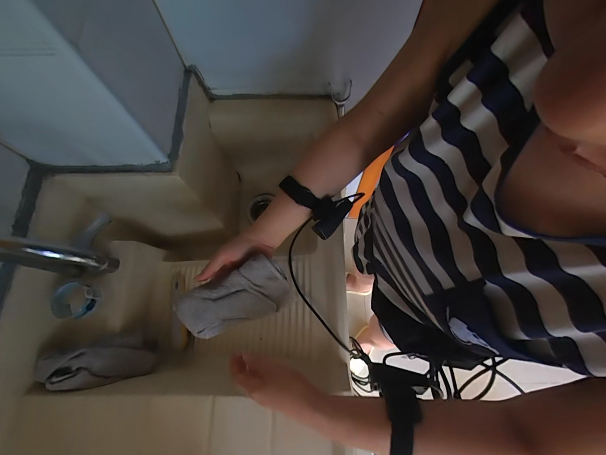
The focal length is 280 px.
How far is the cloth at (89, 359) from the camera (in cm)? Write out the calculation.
Edges: (35, 379), (158, 348)
Actual span ≈ 23.5 cm
Span in the image = √((158 - 35)² + (379 - 348)²) = 127 px
Distance from the camera = focal length · actual span / span in the image = 280 · 23.5 / 127 = 51.8 cm
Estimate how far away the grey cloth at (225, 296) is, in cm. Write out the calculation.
Edges: (185, 327), (284, 273)
Actual span ≈ 17.3 cm
Span in the image = √((284 - 185)² + (327 - 273)²) = 113 px
Distance from the camera = focal length · actual span / span in the image = 280 · 17.3 / 113 = 42.9 cm
